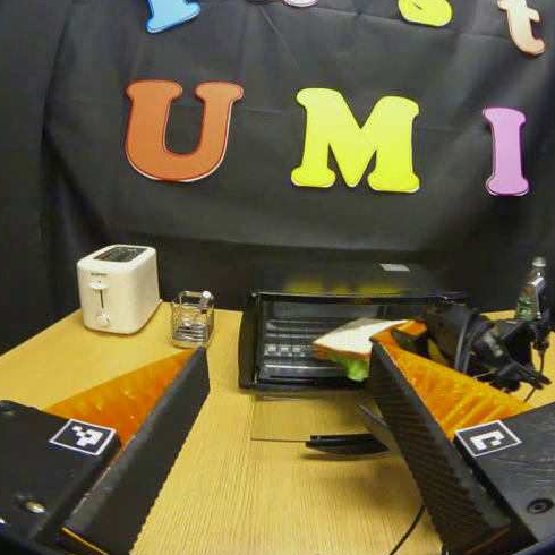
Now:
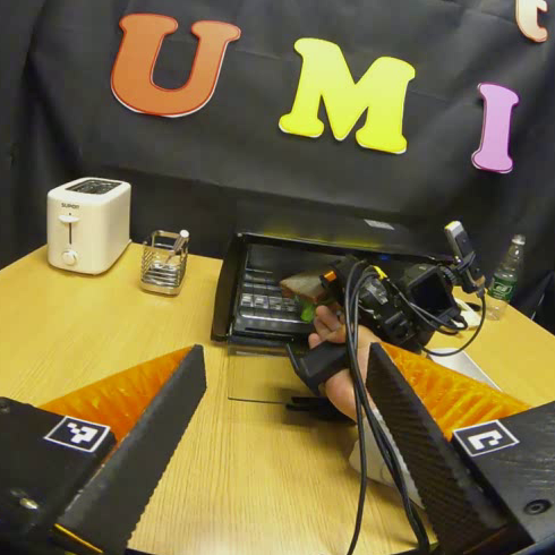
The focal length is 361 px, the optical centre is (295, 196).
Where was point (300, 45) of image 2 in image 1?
[302, 97]
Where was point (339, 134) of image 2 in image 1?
[351, 180]
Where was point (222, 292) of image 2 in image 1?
[245, 342]
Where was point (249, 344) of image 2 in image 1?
[274, 390]
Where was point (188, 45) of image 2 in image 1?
[195, 109]
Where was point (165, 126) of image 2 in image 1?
[183, 190]
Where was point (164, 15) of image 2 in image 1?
[168, 80]
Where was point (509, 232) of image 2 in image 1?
[532, 254]
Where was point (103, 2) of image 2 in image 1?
[108, 71]
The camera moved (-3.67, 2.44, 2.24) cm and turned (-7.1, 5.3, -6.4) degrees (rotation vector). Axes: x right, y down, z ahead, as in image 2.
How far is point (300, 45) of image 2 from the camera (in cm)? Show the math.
Same point in image 1: (302, 97)
Lens distortion: too large to triangulate
Depth by eye ≈ 79.4 cm
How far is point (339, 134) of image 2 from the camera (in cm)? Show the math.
Same point in image 1: (351, 180)
Lens distortion: too large to triangulate
Depth by eye ≈ 82.2 cm
